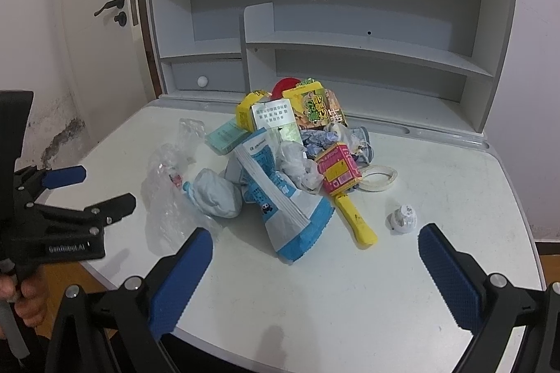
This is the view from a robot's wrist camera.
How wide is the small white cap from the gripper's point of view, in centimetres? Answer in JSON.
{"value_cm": 3.1}
